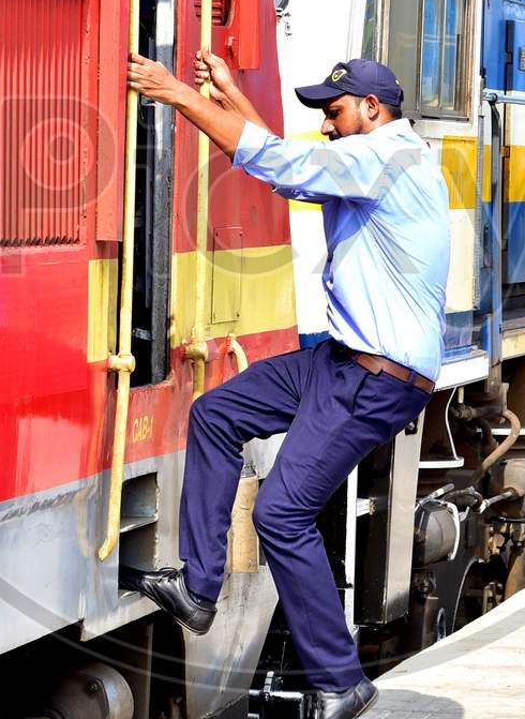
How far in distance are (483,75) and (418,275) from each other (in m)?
4.15

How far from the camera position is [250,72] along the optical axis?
568 centimetres

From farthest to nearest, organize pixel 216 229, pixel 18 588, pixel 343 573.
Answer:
pixel 343 573
pixel 216 229
pixel 18 588

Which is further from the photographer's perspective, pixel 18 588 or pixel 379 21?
pixel 379 21

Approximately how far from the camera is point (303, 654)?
5.37 meters

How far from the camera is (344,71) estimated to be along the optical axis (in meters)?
5.23

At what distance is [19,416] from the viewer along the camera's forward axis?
463 centimetres

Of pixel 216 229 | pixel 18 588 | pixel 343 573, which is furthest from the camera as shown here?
pixel 343 573

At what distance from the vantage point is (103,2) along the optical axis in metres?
4.86

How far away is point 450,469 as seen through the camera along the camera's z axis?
9.05 meters

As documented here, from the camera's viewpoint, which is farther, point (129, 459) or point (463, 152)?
point (463, 152)

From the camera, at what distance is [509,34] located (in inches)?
407

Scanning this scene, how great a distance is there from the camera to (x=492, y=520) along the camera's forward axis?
9.80 m

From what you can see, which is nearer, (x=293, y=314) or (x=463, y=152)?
(x=293, y=314)

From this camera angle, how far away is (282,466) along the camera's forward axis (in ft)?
17.3

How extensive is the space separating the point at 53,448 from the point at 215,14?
135 cm

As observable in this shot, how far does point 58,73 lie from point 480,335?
4499 mm

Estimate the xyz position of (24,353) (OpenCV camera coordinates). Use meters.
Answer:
(-0.54, -0.02, 4.63)

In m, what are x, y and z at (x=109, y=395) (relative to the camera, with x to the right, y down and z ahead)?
(-0.38, 0.09, 5.06)

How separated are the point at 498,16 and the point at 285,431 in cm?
503

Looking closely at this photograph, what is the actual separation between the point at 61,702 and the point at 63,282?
1148 millimetres

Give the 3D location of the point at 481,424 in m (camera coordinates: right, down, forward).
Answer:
(1.01, 0.30, 9.38)

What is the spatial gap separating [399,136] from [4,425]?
1.37m
